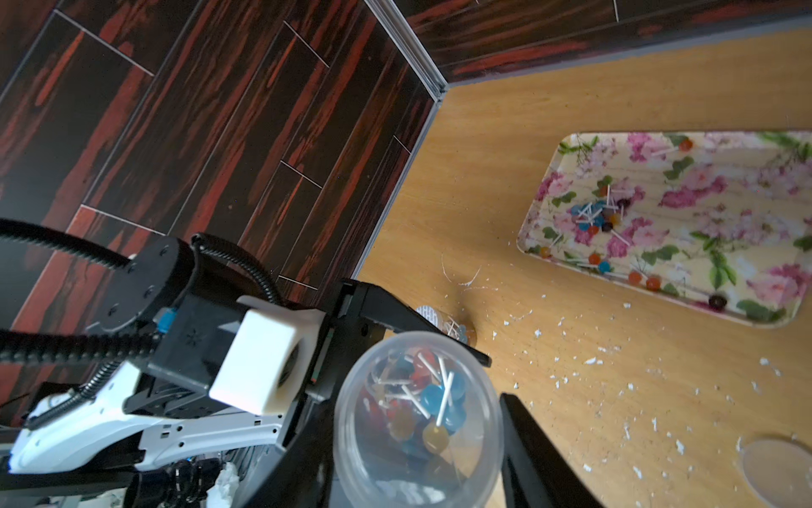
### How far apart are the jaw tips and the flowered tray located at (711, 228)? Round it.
44 cm.

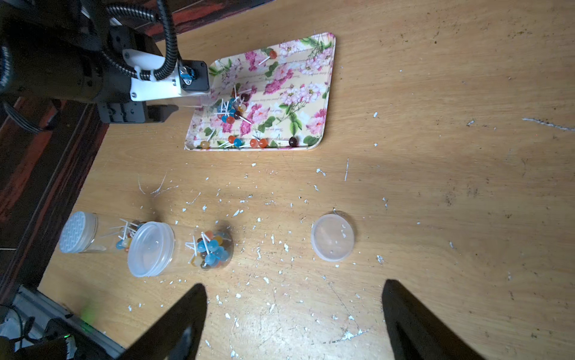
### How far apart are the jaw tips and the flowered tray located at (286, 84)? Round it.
35 cm.

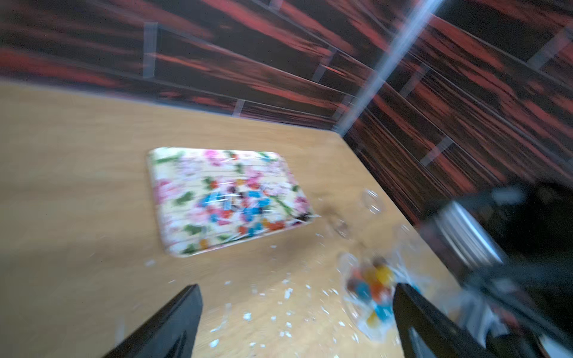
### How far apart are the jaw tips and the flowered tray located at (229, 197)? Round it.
32 cm.

